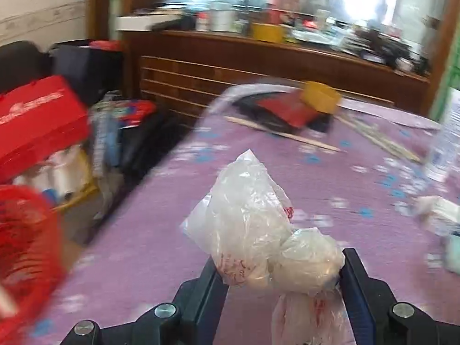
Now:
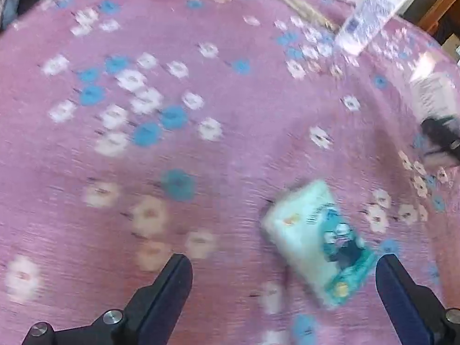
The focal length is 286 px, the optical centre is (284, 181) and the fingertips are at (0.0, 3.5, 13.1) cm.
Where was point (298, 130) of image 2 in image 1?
[417, 259]
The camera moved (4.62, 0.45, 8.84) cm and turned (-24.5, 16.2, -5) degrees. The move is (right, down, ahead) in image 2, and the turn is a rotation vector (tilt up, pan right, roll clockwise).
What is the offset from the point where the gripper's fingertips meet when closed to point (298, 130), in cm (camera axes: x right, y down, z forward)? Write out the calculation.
Same point in image 1: (417, 259)
Lens distortion: too large to triangulate
Depth by eye ≈ 24.8 cm
Right of the camera = (x - centre x) · depth / focal length = (298 - 284) · 24.8 / 286 = 1.2 cm
Down from the camera = (y - centre y) · depth / focal length = (130 - 181) · 24.8 / 286 = -4.4 cm
Offset = (right, down, depth) - fingertips = (1.2, -4.4, 24.8) - (0.0, 3.5, 13.1) = (1.2, -7.9, 11.7) cm
Would the fingertips close on that exact spot? no
